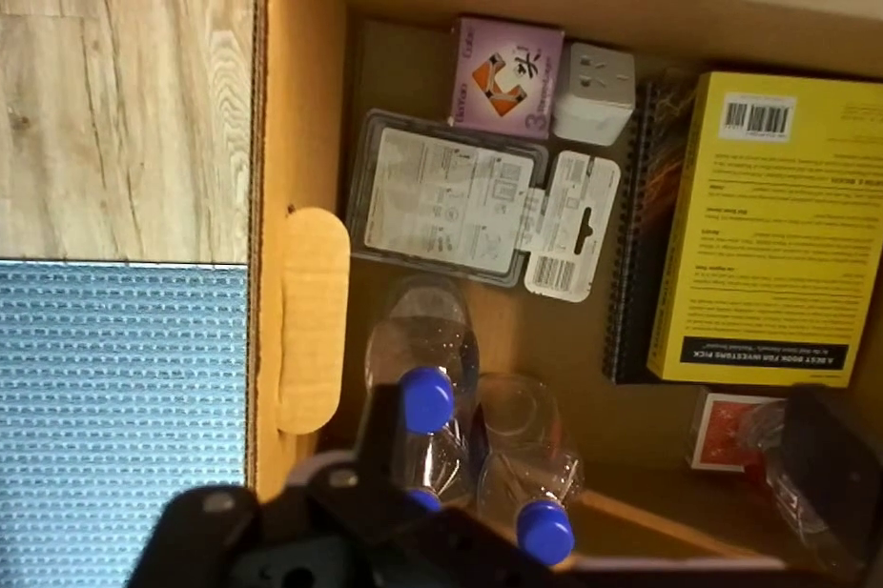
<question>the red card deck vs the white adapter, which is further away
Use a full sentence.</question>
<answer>Measured from the camera, the farther of the red card deck and the white adapter is the red card deck.</answer>
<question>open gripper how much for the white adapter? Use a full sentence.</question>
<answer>The estimated width of the white adapter is 4.9 cm.</answer>
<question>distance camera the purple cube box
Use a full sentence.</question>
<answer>The purple cube box has a depth from the camera of 40.9 cm.</answer>
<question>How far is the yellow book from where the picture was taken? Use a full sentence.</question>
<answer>The picture puts the yellow book at a depth of 47.0 cm.</answer>
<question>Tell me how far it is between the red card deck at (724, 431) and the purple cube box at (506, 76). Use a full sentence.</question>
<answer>The straight-line distance between the red card deck and the purple cube box is 31.5 cm.</answer>
